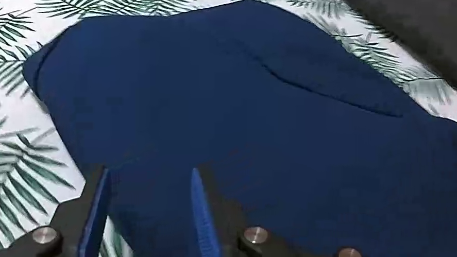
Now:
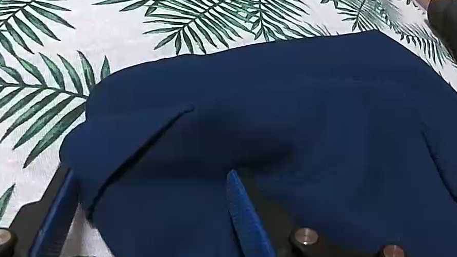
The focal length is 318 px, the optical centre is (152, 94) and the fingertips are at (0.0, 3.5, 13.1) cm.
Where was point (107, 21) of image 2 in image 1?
[56, 25]
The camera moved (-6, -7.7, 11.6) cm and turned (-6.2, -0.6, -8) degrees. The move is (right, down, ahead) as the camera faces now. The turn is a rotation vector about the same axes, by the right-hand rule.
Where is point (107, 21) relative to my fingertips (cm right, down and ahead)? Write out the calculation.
In image 1: (56, 25)
Lens distortion: too large to triangulate
Estimated depth ≈ 20.9 cm
Right of the camera = (x - centre x) * depth / focal length = (107 - 152) * 20.9 / 318 = -3.0 cm
Down from the camera = (y - centre y) * depth / focal length = (21 - 94) * 20.9 / 318 = -4.8 cm
From the fingertips = (right, down, depth) - fingertips = (-3.0, -4.8, 20.9) - (0.0, 3.5, 13.1) = (-3.0, -8.3, 7.8) cm
If I closed now, would that point be between the fingertips? no
